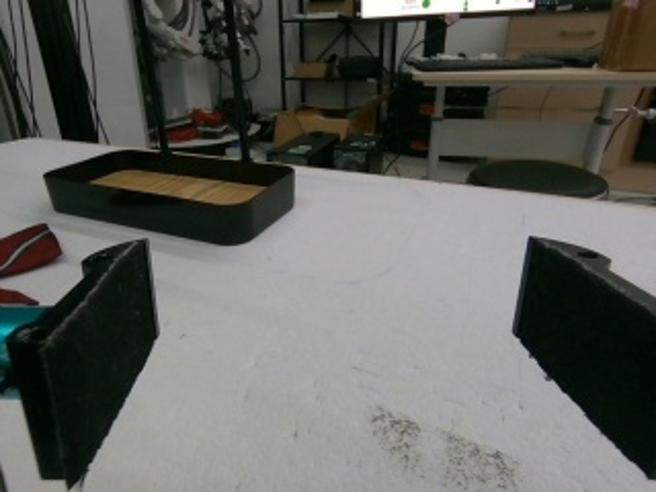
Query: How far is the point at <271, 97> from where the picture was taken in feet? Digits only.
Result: 10.5
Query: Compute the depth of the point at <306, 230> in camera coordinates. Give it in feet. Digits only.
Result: 1.1
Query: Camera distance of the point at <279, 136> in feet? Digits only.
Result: 8.9
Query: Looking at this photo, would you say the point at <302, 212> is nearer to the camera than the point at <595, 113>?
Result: yes
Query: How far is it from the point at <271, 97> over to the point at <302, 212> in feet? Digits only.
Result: 10.0
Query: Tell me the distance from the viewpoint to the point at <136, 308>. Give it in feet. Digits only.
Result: 0.3
